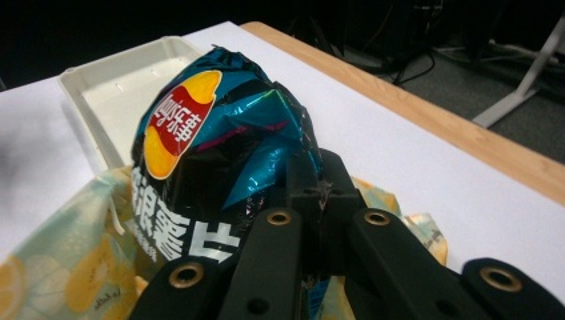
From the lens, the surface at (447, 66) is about 1.6 m away.
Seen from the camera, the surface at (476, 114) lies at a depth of 1.3 m.
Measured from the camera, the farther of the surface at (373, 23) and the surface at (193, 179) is the surface at (373, 23).
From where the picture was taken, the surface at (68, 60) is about 1.0 m away.
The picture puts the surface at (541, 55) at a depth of 1.2 m.
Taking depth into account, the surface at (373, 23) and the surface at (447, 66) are 0.5 m apart.
